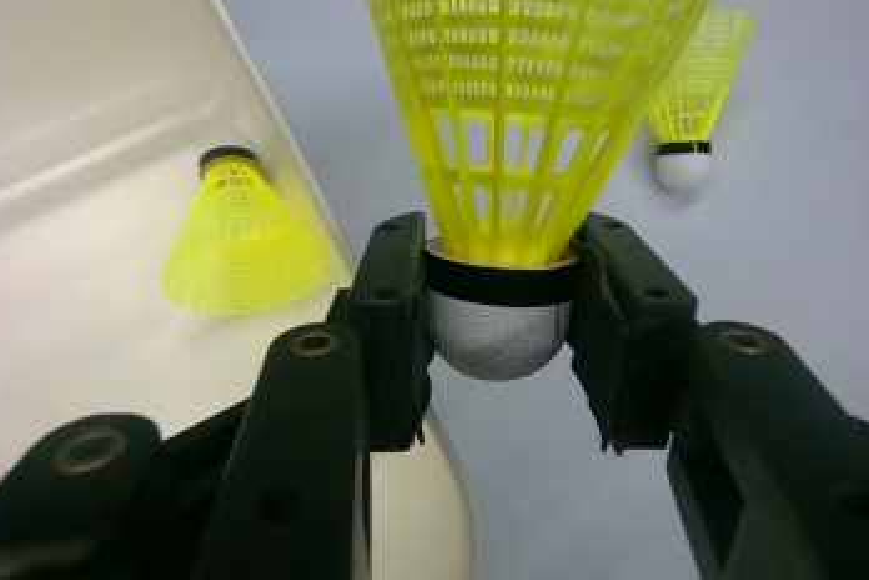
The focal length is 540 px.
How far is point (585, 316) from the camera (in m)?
0.095
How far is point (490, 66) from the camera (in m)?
0.078
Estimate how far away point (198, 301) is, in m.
0.234
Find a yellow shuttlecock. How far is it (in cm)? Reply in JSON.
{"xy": [248, 261], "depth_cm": 23.4}
